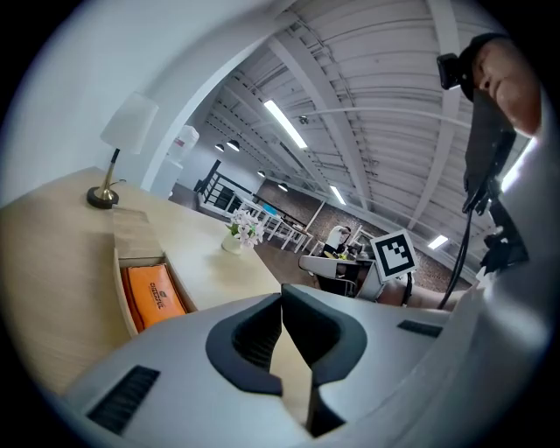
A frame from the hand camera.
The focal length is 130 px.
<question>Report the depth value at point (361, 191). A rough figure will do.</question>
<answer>Estimated at 3.3 m.</answer>
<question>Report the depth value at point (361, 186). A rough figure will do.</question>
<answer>Estimated at 3.2 m.</answer>
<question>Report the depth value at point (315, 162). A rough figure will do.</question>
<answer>Estimated at 3.9 m.</answer>
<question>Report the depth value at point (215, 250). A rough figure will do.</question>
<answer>Estimated at 0.5 m.</answer>
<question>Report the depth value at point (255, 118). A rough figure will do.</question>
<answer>Estimated at 3.3 m.</answer>
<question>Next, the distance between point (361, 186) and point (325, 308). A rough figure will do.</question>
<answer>Straight line: 3.9 m.</answer>
